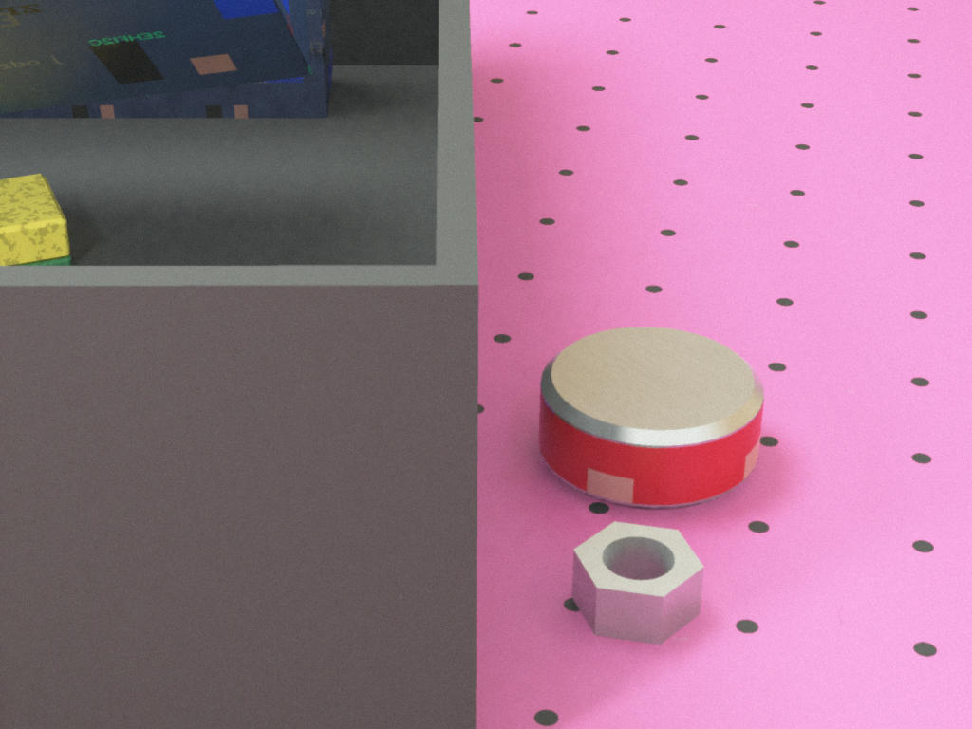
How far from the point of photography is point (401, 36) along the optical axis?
3.428ft

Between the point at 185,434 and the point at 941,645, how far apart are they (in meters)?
0.273

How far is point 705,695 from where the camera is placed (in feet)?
1.913

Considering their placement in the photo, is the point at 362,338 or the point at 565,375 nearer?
the point at 362,338

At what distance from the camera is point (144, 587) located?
1.669 ft

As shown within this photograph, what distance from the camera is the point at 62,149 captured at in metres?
0.946

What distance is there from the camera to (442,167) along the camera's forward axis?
52.5cm

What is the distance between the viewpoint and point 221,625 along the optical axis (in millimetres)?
516

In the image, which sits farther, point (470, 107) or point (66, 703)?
point (470, 107)

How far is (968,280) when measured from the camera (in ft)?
2.733

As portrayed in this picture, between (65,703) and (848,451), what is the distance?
0.326m

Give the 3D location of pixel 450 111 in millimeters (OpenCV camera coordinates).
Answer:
(-11, -78, 561)

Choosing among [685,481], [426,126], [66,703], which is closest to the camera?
[66,703]

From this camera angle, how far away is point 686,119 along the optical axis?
39.19 inches

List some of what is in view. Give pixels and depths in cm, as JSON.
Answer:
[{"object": "nut", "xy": [637, 600], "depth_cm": 59.7}]

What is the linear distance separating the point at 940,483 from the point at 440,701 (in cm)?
24.9

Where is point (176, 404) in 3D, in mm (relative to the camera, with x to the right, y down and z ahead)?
(-82, 11, 479)

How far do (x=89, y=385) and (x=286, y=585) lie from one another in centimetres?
8.2
